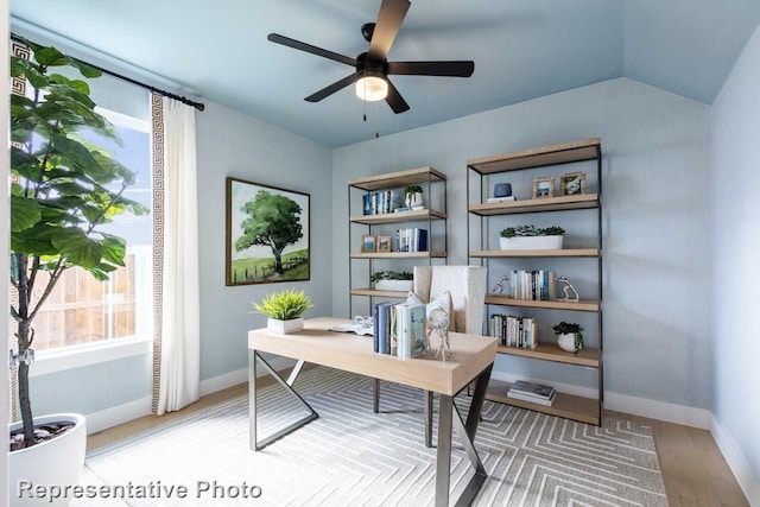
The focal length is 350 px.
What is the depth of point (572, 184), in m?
2.740
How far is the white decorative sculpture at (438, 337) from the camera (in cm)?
155.8
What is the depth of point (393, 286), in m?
3.554
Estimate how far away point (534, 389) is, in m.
2.812
